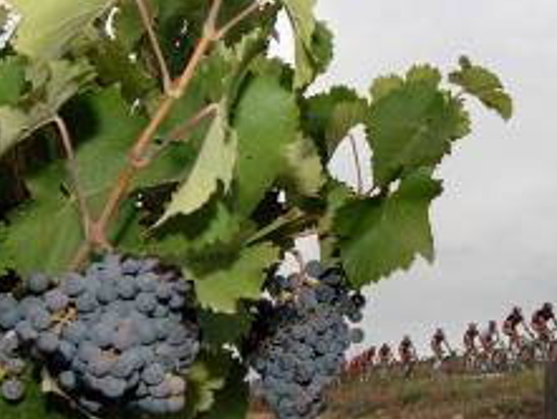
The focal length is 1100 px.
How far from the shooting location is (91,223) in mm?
1639

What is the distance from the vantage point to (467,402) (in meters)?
15.3

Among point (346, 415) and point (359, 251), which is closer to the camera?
point (359, 251)

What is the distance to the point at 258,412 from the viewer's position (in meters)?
15.0

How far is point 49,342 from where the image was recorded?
1543 mm

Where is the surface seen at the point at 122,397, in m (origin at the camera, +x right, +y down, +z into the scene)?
(-0.22, 0.27, 1.60)

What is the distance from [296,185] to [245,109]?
216mm

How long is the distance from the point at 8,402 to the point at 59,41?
534 millimetres

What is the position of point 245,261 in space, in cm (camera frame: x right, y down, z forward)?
(-5, 8, 167)

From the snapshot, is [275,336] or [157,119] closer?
[157,119]

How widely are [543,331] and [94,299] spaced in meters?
24.5

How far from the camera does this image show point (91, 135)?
172cm

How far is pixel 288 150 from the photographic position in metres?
1.68

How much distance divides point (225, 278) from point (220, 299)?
0.13ft

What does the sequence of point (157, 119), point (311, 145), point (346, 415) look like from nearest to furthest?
point (157, 119), point (311, 145), point (346, 415)

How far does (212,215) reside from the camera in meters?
1.63

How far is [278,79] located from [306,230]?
34 centimetres

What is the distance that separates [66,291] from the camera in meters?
1.56

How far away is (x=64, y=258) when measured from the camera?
5.48 ft

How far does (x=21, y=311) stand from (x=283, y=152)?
44 centimetres

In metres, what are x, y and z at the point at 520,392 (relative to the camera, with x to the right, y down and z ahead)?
(3.35, 2.54, 14.99)

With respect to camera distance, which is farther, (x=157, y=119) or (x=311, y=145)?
(x=311, y=145)

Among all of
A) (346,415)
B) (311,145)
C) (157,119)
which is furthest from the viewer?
(346,415)
